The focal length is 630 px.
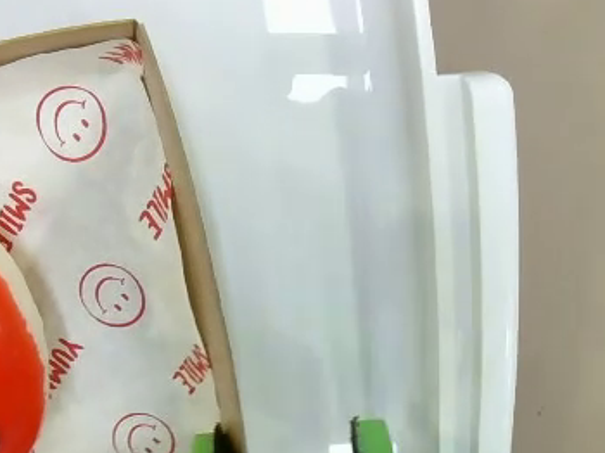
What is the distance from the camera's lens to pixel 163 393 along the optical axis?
15.7 cm

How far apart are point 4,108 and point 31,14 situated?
0.075 ft

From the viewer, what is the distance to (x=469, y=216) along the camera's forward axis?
134mm

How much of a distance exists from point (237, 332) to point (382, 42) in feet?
0.26

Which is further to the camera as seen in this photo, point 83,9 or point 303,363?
point 303,363

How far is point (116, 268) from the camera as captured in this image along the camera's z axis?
14.6 cm

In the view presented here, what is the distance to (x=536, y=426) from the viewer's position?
0.600ft

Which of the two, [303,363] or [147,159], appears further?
[303,363]

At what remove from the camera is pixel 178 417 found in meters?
0.16

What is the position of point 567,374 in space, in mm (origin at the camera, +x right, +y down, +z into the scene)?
(83, 44, 179)

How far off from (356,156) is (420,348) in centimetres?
5.1

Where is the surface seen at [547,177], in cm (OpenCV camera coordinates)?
(6.6, -1.4, 16.2)

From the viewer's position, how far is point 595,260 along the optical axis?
0.556 feet

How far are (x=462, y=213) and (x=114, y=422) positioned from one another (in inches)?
4.13

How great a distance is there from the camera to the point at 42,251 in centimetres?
14.3

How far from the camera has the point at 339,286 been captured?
15.3 cm
